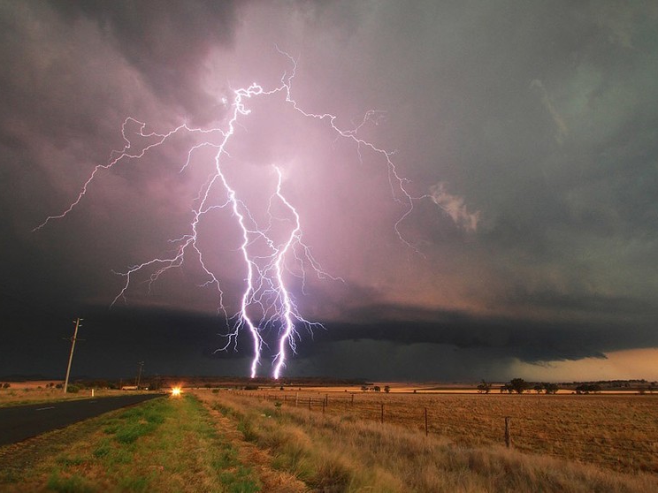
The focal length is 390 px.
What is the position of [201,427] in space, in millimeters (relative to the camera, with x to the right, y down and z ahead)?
(-5131, 7272, 15578)

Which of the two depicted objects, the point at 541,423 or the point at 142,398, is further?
the point at 142,398

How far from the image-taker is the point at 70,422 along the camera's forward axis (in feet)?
51.5

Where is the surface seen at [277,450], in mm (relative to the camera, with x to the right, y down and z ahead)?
(-1440, 5652, 10788)

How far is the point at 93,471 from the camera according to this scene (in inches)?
274

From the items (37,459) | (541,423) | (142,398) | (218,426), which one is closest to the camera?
(37,459)

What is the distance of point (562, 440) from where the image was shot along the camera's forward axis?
18.6 meters

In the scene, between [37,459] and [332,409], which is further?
[332,409]

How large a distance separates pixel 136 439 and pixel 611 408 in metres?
44.7

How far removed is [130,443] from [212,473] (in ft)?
14.9

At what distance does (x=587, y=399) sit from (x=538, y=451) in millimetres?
54654

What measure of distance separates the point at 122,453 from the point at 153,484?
3.51m

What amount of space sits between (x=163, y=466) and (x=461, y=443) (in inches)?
510

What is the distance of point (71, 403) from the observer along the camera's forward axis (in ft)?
99.6

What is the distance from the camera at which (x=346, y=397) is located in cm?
6401

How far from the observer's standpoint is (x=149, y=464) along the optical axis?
803 centimetres

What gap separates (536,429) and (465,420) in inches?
200

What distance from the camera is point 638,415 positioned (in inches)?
1248

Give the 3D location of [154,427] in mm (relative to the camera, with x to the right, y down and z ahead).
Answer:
(-6497, 6744, 14410)

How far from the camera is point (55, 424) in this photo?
14.9m

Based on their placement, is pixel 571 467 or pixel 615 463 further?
pixel 615 463

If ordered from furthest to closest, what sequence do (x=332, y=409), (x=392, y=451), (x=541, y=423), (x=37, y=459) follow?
1. (x=332, y=409)
2. (x=541, y=423)
3. (x=392, y=451)
4. (x=37, y=459)

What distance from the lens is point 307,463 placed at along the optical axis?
886 cm
